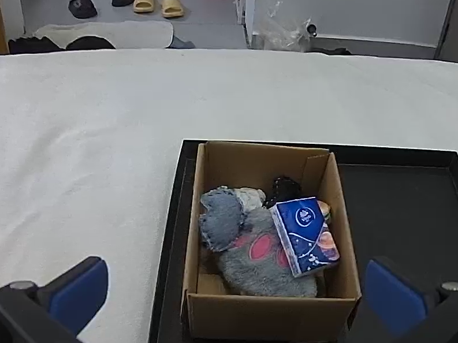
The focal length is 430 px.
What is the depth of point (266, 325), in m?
0.367
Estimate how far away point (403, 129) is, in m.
0.695
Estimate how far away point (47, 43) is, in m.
1.534
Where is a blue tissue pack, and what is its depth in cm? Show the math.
Location: (309, 247)
Edge pixels: (292, 200), (317, 270)
Apparent span = √((317 - 292)² + (270 - 200)²) = 74 px
Physical span ≈ 7.0 cm
Distance from the camera = focal length × physical span / apparent span = 430 × 7.0 / 74 = 40.7 cm
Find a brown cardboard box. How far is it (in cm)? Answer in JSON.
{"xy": [219, 314], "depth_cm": 35.2}
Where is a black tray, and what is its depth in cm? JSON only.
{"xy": [412, 205], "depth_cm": 54.9}
